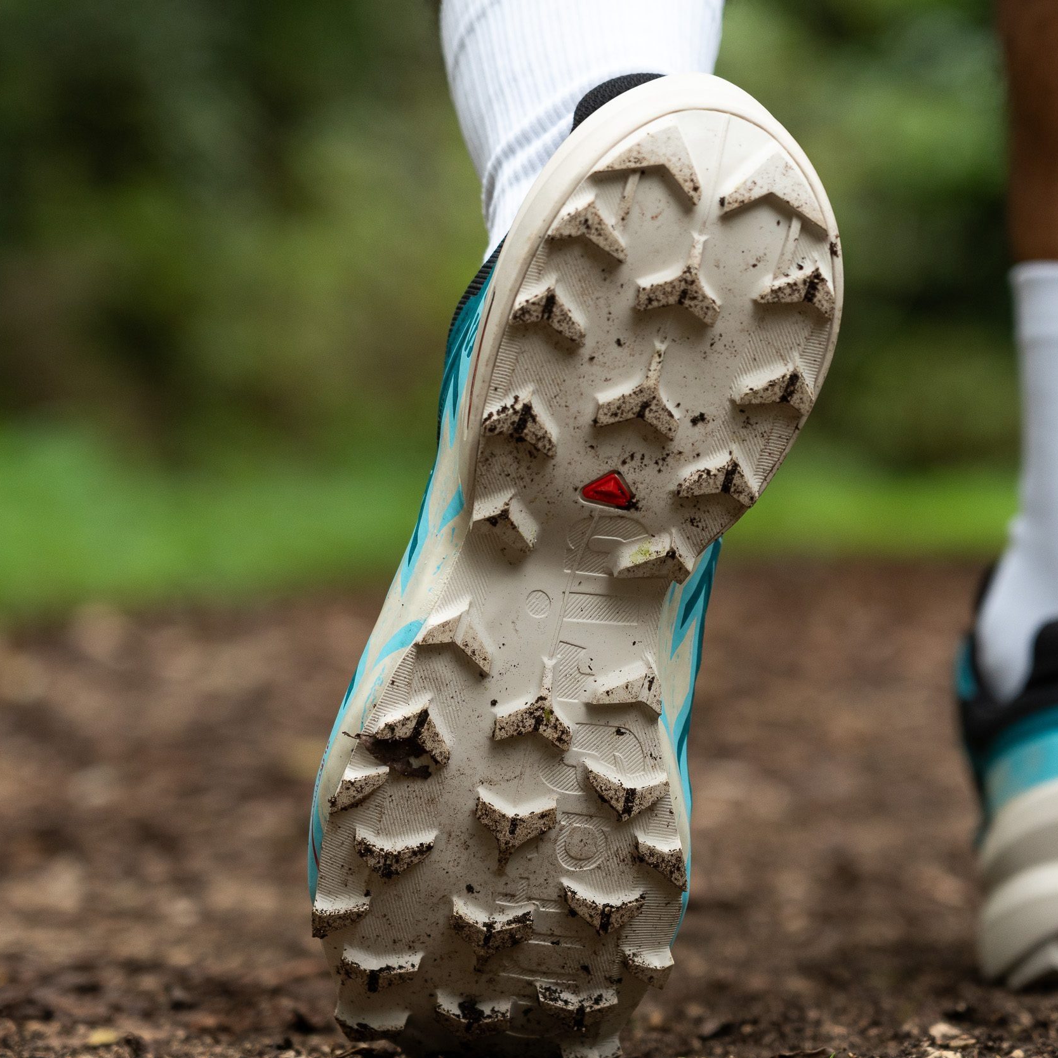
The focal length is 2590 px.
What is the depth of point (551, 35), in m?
0.735
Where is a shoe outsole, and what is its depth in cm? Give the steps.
Pixel: (579, 579)
Edges: (434, 1051), (723, 84)
Span in the image = √((723 − 434)² + (1051 − 84)²) = 1009 px
Physical span ≈ 27.2 cm
Distance from the camera = focal length × physical span ÷ span in the image = 2590 × 27.2 ÷ 1009 = 69.8 cm
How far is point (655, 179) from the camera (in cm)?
67.7
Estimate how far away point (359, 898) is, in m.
0.707
